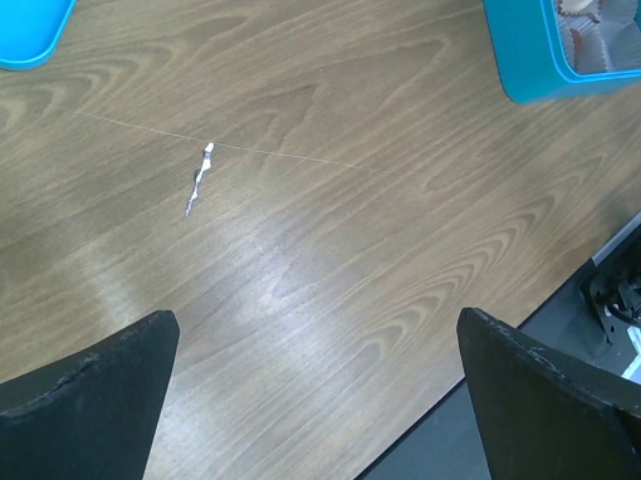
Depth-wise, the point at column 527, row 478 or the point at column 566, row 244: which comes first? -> The point at column 527, row 478.
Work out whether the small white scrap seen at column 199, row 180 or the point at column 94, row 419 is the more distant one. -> The small white scrap seen at column 199, row 180.
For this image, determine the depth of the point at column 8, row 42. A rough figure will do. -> Roughly 26 centimeters.
